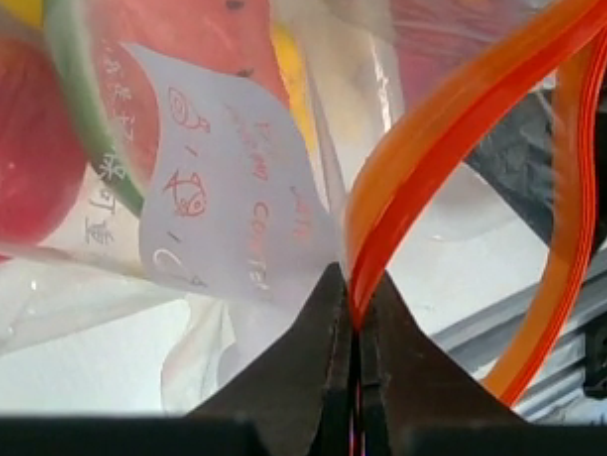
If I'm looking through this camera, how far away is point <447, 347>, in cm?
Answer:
approximately 47.8 centimetres
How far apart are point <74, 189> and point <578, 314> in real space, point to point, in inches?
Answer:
approximately 14.6 inches
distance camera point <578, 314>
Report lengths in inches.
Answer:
approximately 20.1 inches
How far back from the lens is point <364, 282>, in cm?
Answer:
approximately 12.5 centimetres
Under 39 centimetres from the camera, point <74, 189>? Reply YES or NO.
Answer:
YES
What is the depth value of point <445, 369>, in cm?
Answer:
approximately 9.3 centimetres
